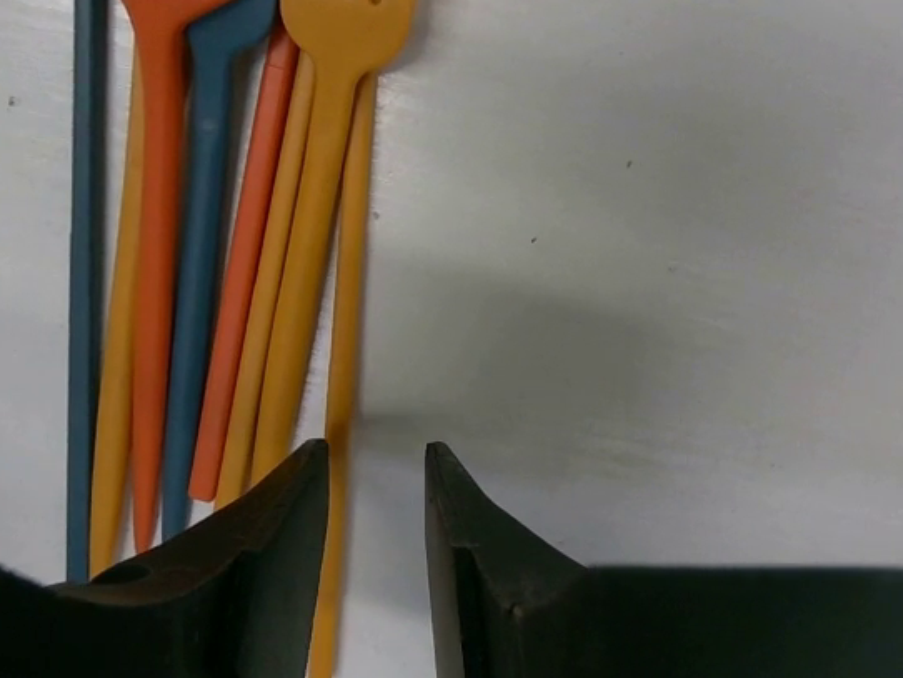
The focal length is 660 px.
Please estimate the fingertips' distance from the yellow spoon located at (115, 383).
It's 0.063 m.
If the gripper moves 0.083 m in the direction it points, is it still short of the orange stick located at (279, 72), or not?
No
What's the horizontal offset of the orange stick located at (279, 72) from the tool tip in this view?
Should be 0.017 m left.
